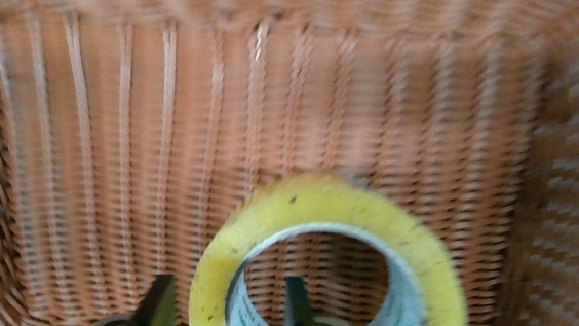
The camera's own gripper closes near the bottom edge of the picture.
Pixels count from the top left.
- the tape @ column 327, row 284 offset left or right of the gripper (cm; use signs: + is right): 5.1
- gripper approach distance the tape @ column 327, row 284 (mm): 55
